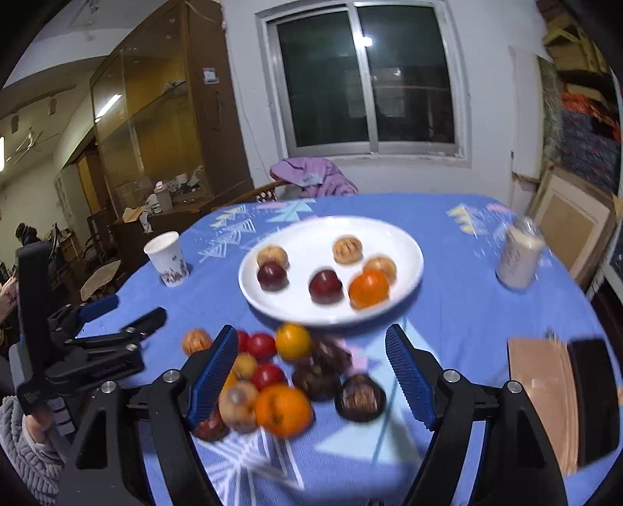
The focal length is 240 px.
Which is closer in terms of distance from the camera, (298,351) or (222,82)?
(298,351)

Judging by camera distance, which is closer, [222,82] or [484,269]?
[484,269]

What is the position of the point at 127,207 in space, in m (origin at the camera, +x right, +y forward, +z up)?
(-1.487, 1.464, 0.470)

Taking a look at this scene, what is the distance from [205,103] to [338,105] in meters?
0.78

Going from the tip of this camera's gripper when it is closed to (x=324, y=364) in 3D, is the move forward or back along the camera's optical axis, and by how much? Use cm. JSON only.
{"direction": "forward", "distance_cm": 6.8}

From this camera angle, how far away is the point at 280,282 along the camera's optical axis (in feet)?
1.03

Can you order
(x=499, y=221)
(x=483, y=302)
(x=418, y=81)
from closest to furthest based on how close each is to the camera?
(x=483, y=302)
(x=499, y=221)
(x=418, y=81)

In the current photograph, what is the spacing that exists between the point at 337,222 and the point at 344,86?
124.2 centimetres

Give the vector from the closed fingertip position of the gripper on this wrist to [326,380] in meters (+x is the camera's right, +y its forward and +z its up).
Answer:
(0.010, 0.053, -0.058)

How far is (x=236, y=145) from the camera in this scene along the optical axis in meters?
1.29

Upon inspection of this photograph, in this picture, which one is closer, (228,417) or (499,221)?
(228,417)

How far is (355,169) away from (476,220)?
1.02m

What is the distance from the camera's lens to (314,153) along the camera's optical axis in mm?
1441

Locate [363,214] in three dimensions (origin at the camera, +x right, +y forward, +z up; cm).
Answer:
(10.9, 50.5, 11.2)

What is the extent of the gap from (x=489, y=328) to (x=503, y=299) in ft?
0.21

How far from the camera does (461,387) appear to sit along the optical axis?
6.5cm

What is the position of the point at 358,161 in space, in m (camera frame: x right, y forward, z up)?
(0.264, 1.301, 0.611)

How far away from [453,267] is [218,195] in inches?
46.90

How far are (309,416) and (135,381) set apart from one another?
22.9 cm

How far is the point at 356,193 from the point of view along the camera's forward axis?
1.04 m

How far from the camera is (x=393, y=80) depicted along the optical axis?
102.9 centimetres

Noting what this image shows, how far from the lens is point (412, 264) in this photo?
29.8cm

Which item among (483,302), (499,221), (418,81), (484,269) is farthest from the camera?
(418,81)

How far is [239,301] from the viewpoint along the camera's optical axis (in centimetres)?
33.0

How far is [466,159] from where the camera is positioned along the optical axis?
1085mm

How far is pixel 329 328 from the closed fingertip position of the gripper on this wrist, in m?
0.14

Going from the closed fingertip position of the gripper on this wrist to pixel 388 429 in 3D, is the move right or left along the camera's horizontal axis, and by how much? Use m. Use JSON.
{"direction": "right", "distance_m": 0.062}
